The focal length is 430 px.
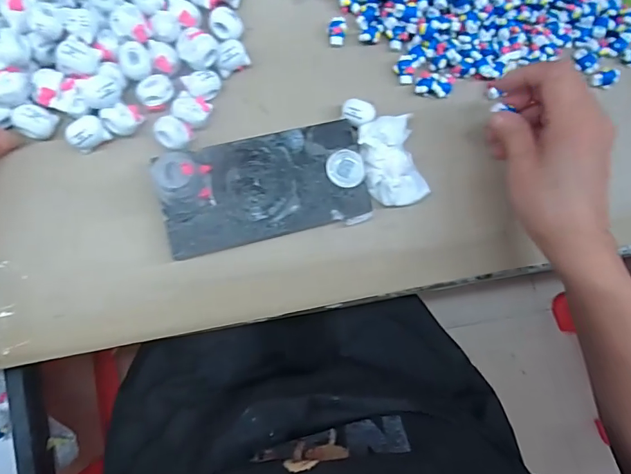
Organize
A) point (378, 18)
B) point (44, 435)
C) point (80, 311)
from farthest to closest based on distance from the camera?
point (44, 435) > point (378, 18) > point (80, 311)

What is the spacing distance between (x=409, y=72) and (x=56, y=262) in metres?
0.302

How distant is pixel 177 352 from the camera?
0.437m

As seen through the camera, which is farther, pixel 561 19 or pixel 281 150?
pixel 561 19

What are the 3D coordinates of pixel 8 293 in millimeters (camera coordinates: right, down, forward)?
(-211, 38, 289)

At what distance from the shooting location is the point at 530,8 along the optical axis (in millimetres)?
368

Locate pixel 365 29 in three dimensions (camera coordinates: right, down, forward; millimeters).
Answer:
(40, -170, 348)

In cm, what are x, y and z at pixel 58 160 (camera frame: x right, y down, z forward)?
(-18.2, -5.5, 29.7)

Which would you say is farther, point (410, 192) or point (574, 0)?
point (574, 0)

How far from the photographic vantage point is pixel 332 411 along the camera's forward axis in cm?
34.9

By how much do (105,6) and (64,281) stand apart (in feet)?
0.635

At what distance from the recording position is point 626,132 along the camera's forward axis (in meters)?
0.400

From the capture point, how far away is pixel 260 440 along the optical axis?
13.82 inches

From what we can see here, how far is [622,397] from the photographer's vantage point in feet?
1.031

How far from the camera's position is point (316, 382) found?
371mm

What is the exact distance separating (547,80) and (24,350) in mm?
394

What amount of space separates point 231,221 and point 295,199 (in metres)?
0.049

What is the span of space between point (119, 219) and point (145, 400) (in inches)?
7.96

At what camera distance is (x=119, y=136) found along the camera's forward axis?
305 mm

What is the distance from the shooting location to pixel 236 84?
1.092ft

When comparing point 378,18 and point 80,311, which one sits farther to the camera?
point 378,18

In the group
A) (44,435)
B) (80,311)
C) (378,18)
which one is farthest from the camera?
(44,435)

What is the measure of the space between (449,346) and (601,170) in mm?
266
